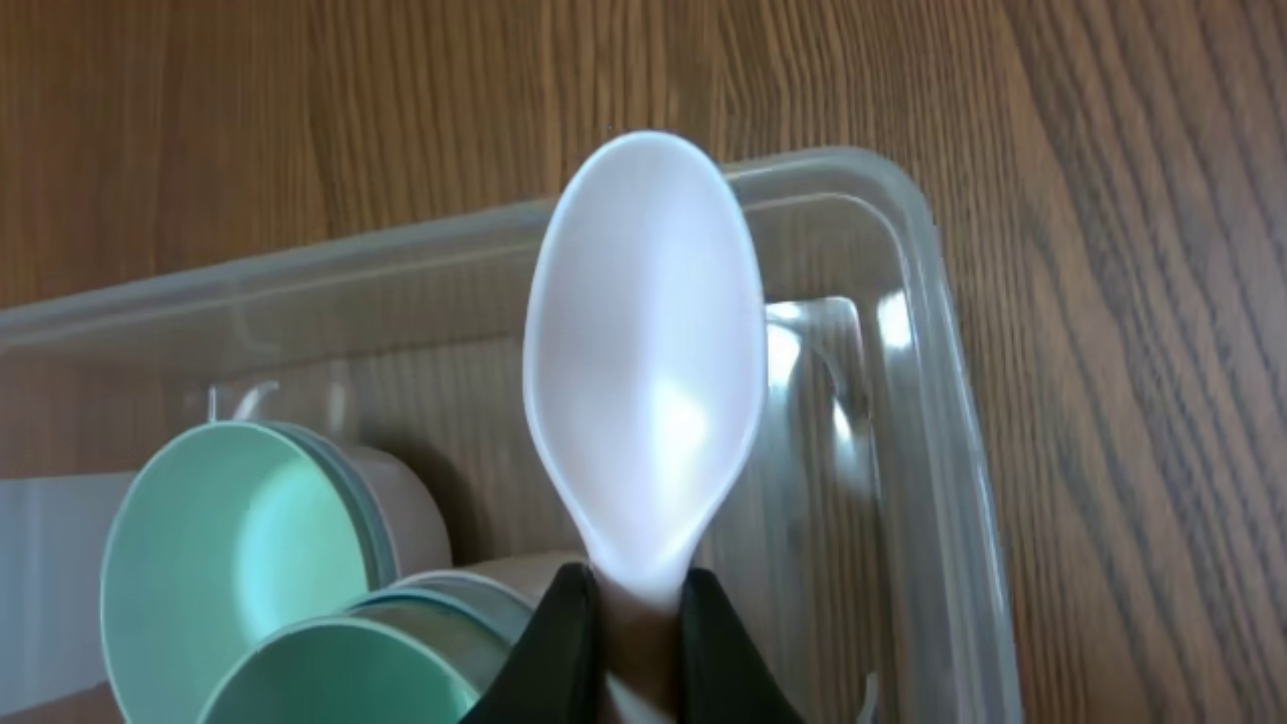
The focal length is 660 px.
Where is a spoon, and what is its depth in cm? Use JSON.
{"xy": [646, 308], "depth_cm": 8.3}
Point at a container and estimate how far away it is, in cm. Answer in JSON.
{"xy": [369, 322], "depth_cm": 22.5}
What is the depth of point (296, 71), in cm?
30.5
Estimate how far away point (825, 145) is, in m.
0.23
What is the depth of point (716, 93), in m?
0.24
